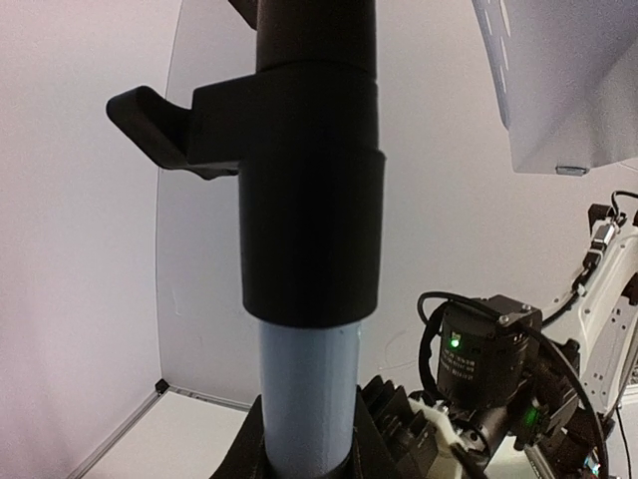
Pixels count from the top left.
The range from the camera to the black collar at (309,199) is 5 centimeters.
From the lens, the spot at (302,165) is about 5 centimeters away.
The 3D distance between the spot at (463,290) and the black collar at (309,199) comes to 57 centimeters.
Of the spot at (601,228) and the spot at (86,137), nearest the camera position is the spot at (601,228).
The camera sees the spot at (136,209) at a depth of 53 centimeters.
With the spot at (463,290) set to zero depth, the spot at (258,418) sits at -47 centimeters.
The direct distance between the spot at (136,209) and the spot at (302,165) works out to 57 centimeters.
